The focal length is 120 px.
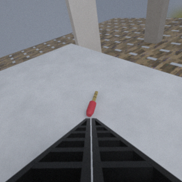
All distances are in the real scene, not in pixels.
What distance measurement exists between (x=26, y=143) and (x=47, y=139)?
30mm

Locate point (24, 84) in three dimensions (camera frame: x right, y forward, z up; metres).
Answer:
(-0.172, 0.309, 0.017)

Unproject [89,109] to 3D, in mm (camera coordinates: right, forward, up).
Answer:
(-3, 186, -29)

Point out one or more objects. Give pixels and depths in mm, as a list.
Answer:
- plug (92, 105): 192 mm

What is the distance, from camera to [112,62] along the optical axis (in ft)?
1.05

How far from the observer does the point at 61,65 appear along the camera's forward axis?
14.35 inches

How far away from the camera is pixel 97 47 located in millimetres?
1277

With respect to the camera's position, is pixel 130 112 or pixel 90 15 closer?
pixel 130 112

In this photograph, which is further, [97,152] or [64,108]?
[64,108]

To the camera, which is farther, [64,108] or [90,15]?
[90,15]

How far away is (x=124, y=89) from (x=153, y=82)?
0.06 metres

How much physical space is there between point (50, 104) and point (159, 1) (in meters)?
2.53

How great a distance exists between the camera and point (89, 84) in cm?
26.1

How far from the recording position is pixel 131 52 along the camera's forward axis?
221.0 centimetres

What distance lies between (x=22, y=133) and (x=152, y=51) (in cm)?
235.2

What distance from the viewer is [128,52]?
7.347 feet

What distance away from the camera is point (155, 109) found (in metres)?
0.18

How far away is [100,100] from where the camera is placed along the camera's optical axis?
21.6 centimetres
